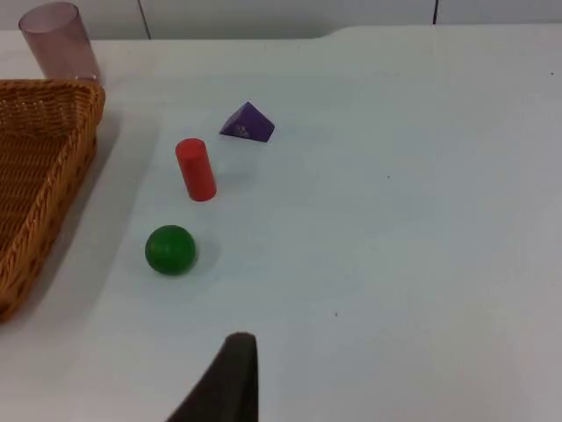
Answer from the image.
How much distance separates the camera from pixel 135,409? Use a full sentence.
Pixel 135,409 sits 409 mm from the camera.
300 mm — is pixel 171,277 closer than that to the camera? (Y/N)
N
i need the depth for pixel 337,12
Use a full sentence.
The distance from the camera to pixel 337,12 is 733 mm.
Tell me the distance from the viewpoint to pixel 212,167. Use a full sentence.
Along the camera's viewing axis, pixel 212,167 is 577 mm out.
Given pixel 148,161 and pixel 270,362, return the one closer to the camera. Use a full sentence.
Between pixel 148,161 and pixel 270,362, the one that comes first in depth is pixel 270,362.
